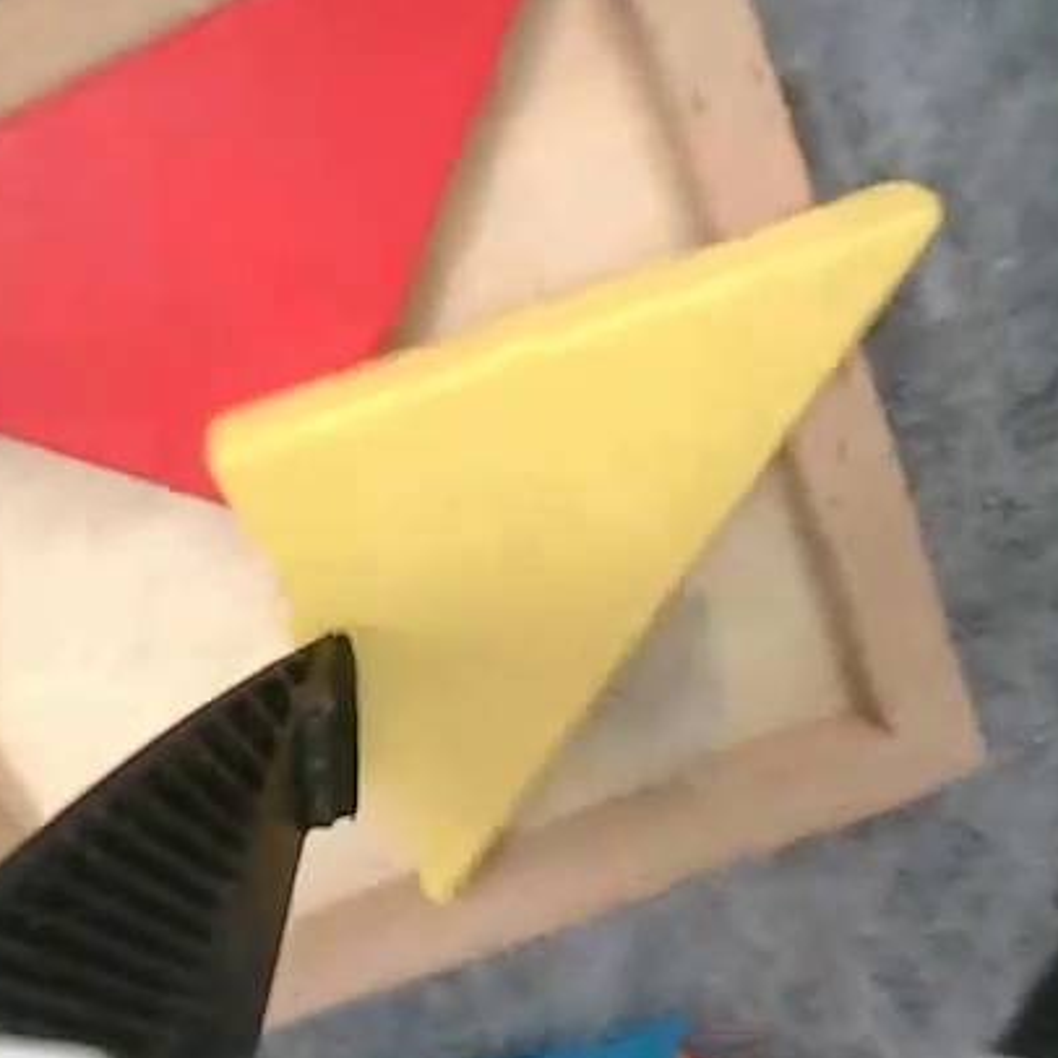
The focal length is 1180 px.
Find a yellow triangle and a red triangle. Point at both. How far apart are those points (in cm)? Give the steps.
Yellow triangle: pixel (486, 504), depth ~ 12.2 cm
Red triangle: pixel (186, 238), depth ~ 11.6 cm
Difference across the image ~ 4.0 cm
Depth difference = 12.2 - 11.6 = 0.6 cm
Straight-line distance = sqrt(difference across the image**2 + depth difference**2) = sqrt(4.0**2 + 0.6**2) = 4.0 cm
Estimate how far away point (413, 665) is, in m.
0.132
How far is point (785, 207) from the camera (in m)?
0.118
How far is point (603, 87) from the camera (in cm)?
11.8
